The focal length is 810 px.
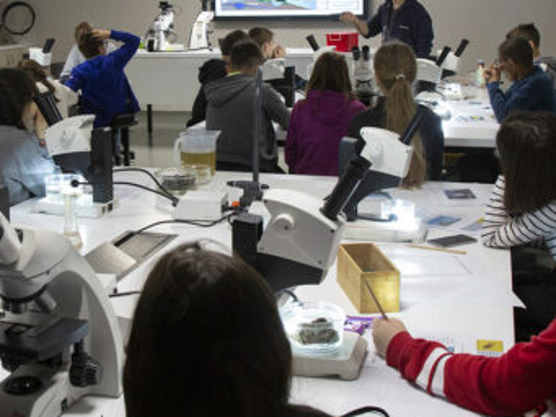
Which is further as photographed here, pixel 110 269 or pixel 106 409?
pixel 110 269

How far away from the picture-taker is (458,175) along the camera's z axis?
15.1 ft

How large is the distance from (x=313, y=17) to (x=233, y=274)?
9.02 meters

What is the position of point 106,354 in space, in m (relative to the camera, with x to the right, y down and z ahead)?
(-0.33, 0.28, 1.58)

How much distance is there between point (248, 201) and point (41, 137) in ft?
3.20

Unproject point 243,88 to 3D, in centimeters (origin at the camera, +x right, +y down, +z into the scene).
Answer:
(-18, -61, 408)

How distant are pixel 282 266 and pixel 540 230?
102cm

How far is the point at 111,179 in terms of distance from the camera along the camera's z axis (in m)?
2.77

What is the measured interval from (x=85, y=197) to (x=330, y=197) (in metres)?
1.41

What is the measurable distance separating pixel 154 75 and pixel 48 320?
6.68 m

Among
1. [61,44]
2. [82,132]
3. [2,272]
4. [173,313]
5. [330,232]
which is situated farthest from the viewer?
[61,44]

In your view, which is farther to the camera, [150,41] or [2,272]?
[150,41]

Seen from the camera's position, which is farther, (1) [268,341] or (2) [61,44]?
(2) [61,44]

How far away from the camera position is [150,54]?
25.7 ft

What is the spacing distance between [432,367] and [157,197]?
158 centimetres

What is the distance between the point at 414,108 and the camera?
3.34 m

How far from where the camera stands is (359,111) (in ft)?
12.2

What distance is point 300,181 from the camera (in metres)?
3.41

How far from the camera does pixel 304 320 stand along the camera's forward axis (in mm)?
1822

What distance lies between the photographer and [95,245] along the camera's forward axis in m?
2.47

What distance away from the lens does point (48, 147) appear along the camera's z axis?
2802 millimetres

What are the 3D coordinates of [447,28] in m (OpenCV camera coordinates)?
(1.91, -2.06, 9.35)

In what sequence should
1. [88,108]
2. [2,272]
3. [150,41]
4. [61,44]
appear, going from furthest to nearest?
[61,44] → [150,41] → [88,108] → [2,272]
